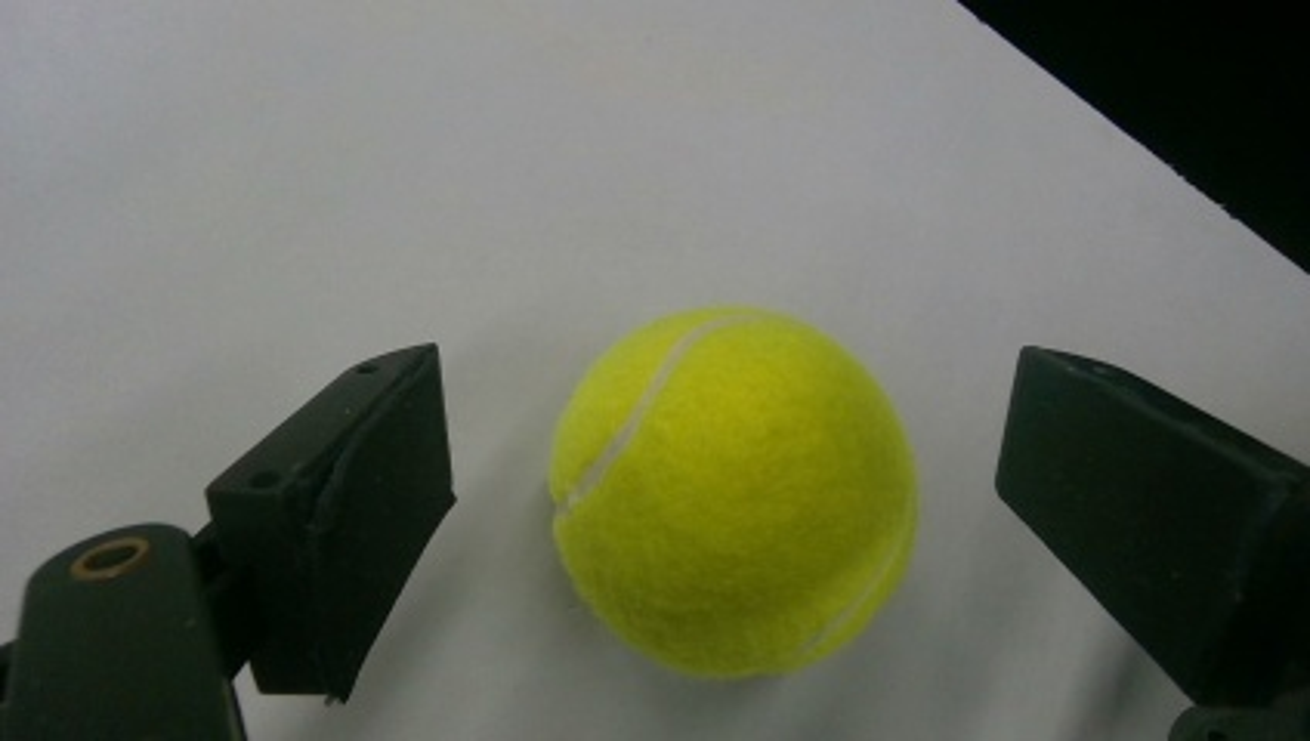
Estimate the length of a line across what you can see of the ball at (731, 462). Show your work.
Real size ~ 5.9 cm
Opposite edges: (720, 307), (747, 673)
Apparent size = sqrt((747 - 720)**2 + (673 - 307)**2) = 367 px
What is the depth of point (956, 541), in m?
0.17
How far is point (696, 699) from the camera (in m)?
0.14
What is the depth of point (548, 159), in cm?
17.7
